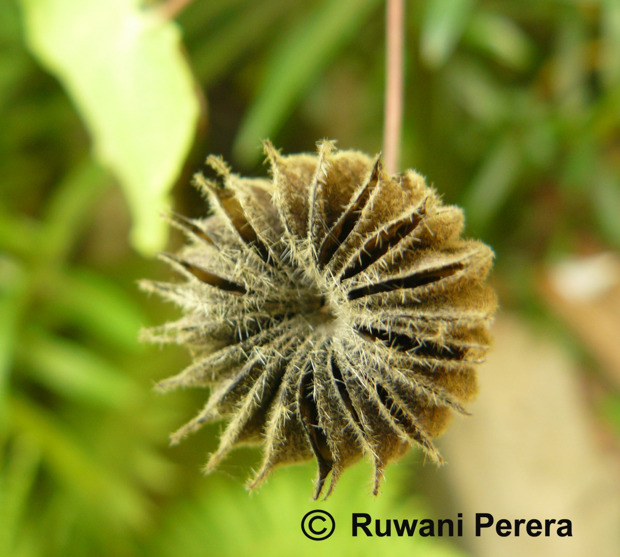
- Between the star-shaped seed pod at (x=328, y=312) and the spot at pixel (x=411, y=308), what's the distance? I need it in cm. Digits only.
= 0.6
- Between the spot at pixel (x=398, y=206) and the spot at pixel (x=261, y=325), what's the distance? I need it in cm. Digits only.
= 1.1
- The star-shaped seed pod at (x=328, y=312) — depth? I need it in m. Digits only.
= 0.049
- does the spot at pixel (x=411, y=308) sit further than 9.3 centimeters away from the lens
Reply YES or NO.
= NO
